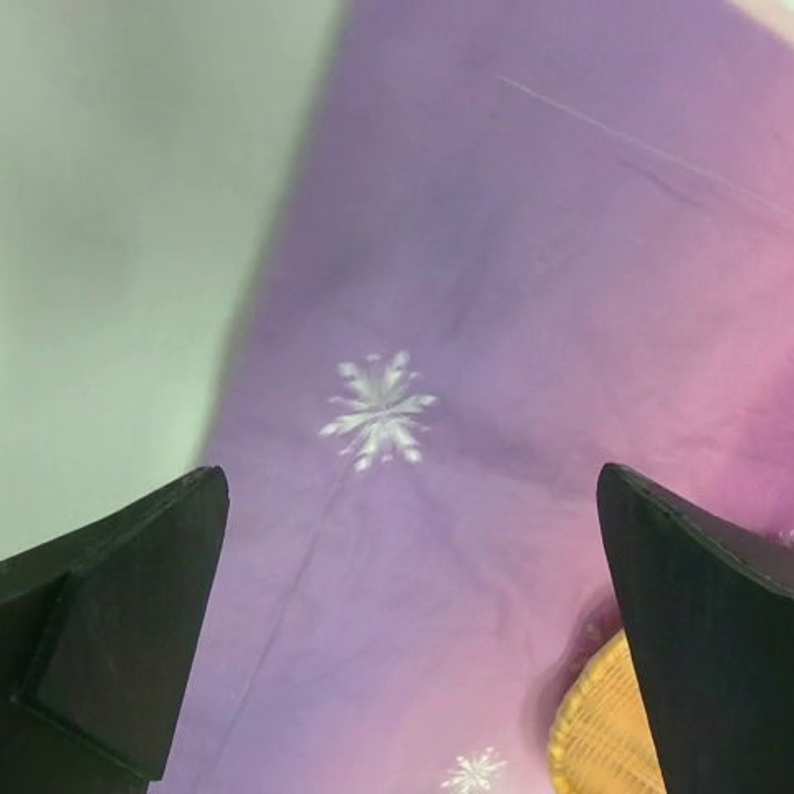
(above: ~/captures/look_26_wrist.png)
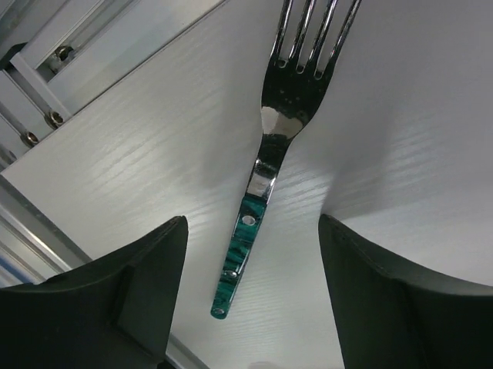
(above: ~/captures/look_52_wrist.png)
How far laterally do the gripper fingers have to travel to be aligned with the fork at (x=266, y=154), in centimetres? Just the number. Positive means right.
0.6
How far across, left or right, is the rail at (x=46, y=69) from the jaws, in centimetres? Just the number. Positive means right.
-10.3
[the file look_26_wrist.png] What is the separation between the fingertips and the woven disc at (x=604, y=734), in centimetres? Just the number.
25.6
